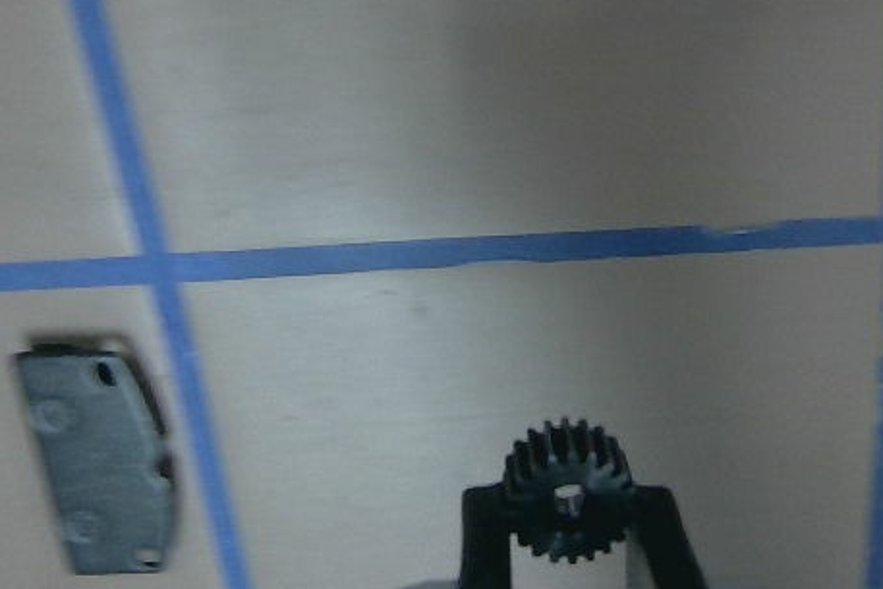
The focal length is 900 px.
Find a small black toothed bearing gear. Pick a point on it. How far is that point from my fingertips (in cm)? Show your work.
Where the fingertips would meet: at (567, 543), depth ≈ 16.0 cm
Small black toothed bearing gear: at (567, 483), depth ≈ 15.1 cm
Forward = object depth − fingertip depth = 15.1 − 16.0 = -0.9 cm
Right of the fingertips ≈ -0.1 cm
Down from the fingertips ≈ -1.3 cm
Straight-line distance = √(forward² + right² + down²) = √((-0.9)² + (-0.1)² + (-1.3)²) = 1.6 cm
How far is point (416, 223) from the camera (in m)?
0.28
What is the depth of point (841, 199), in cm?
28.5
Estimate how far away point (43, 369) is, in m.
0.29
